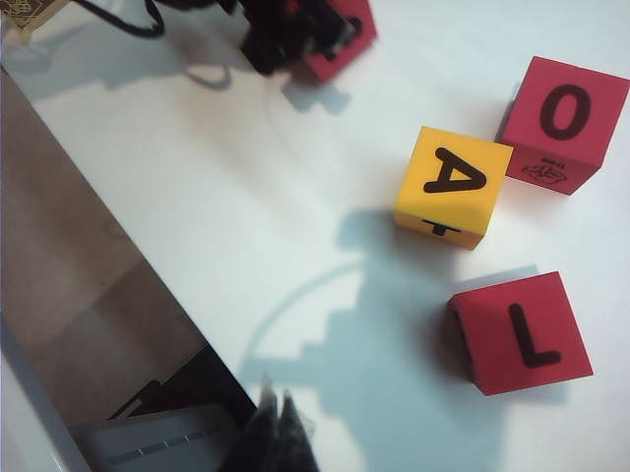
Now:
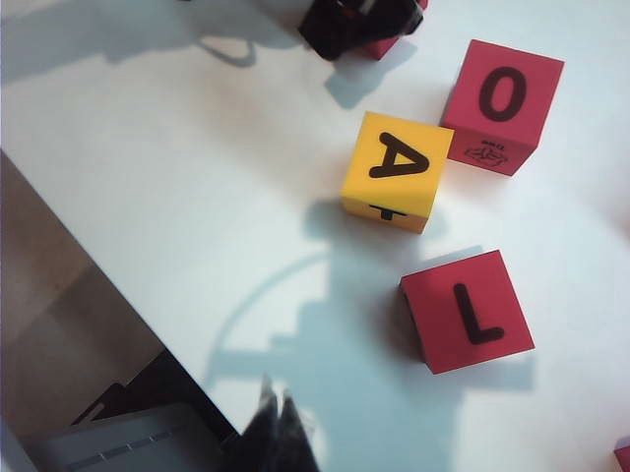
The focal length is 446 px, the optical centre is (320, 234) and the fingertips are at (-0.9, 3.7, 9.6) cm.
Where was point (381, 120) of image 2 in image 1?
[437, 135]
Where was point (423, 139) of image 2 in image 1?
[481, 155]
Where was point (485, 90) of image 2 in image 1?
[547, 108]
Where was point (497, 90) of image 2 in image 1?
[560, 108]
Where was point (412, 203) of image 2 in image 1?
[468, 219]
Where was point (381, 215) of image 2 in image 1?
[433, 230]
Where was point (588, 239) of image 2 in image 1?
out of view
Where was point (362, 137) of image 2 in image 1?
[417, 151]
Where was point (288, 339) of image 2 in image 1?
[321, 348]
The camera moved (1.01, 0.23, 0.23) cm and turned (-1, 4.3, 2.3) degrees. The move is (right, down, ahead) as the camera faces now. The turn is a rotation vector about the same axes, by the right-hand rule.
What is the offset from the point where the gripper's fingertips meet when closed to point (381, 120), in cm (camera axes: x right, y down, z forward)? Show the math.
In image 1: (437, 135)
Lens distortion: small
Without the rotation = (437, 135) rotated by (1, -4.3, -2.3) degrees = (398, 125)
Disparity in x = 398 - 381 = 17 px
Pixels from centre = 398 - 320 = 78 px
Depth = (focal length × move right - pixels from centre × move ahead) / disparity = (446 × 1.01 - 78 × 0.23) / 17 = (450.46 - 17.94) / 17 = 432.52 / 17 = 25.4 cm
Right of the camera = (x - centre x) × depth / focal length = (381 - 320) × 25.4 / 446 = 3.5 cm
Down from the camera = (y - centre y) × depth / focal length = (120 - 234) × 25.4 / 446 = -6.5 cm
Offset = (right, down, depth) - fingertips = (3.5, -6.5, 25.4) - (-0.9, 3.7, 9.6) = (4.4, -10.2, 15.8) cm
If I closed now, would that point be between the fingertips? no
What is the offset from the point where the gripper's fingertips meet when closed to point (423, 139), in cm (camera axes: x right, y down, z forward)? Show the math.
In image 1: (481, 155)
Lens distortion: small
Without the rotation = (481, 155) rotated by (1, -4.3, -2.3) degrees = (441, 143)
Disparity in x = 441 - 423 = 18 px
Pixels from centre = 441 - 320 = 121 px
Depth = (focal length × move right - pixels from centre × move ahead) / disparity = (446 × 1.01 - 121 × 0.23) / 18 = (450.46 - 27.83) / 18 = 422.63 / 18 = 23.5 cm
Right of the camera = (x - centre x) × depth / focal length = (423 - 320) × 23.5 / 446 = 5.4 cm
Down from the camera = (y - centre y) × depth / focal length = (139 - 234) × 23.5 / 446 = -5.0 cm
Offset = (right, down, depth) - fingertips = (5.4, -5.0, 23.5) - (-0.9, 3.7, 9.6) = (6.3, -8.7, 13.9) cm
If I closed now, would that point be between the fingertips? no
